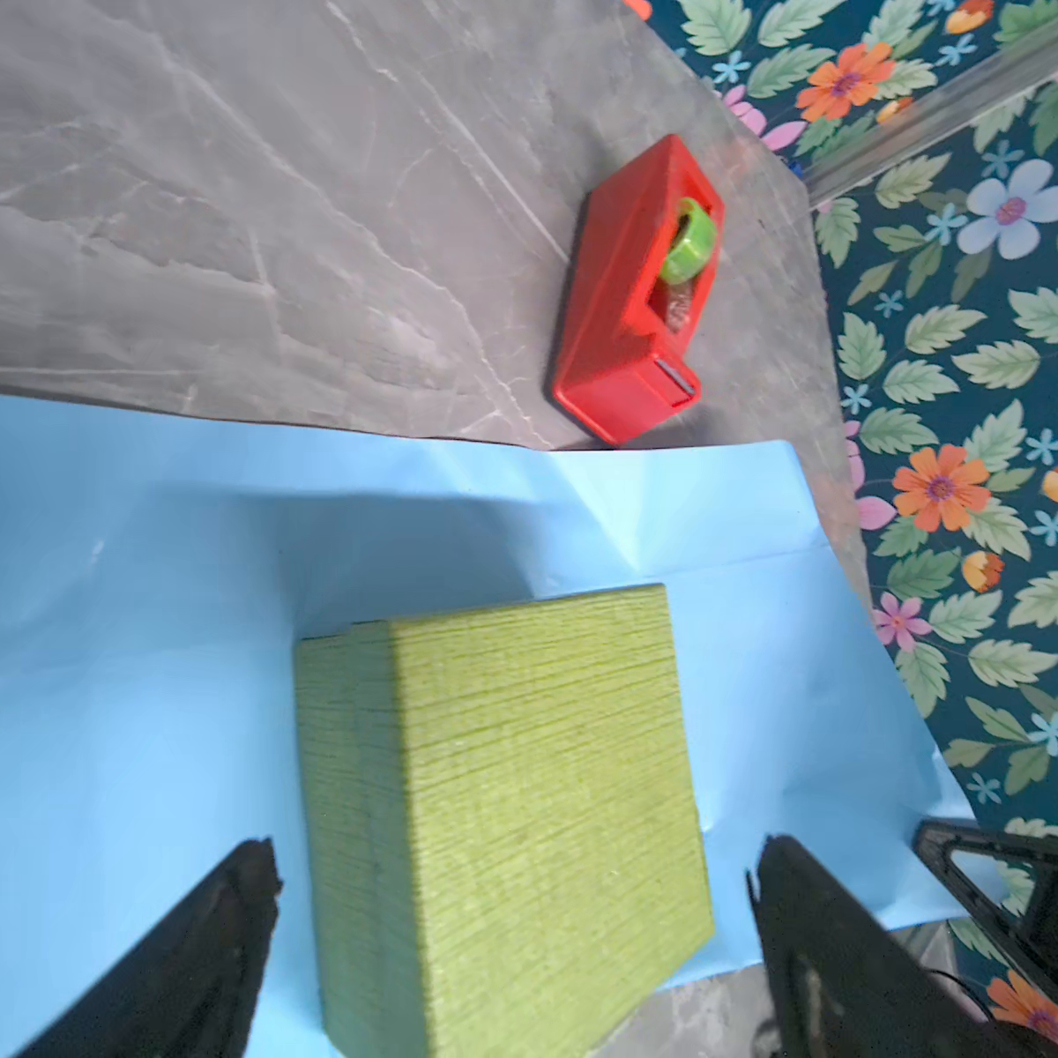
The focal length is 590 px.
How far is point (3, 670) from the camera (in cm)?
16.1
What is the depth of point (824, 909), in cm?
7.5
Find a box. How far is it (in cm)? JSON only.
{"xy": [507, 805], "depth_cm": 17.5}
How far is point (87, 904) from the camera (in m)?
0.165
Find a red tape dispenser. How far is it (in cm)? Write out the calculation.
Pixel: (637, 294)
Edge pixels: (571, 280), (707, 298)
Span in pixels = √((707 - 571)² + (298 - 280)²) = 137 px
Actual span ≈ 7.8 cm
Depth = focal length · actual span / span in pixels = 590 · 7.8 / 137 = 33.6 cm
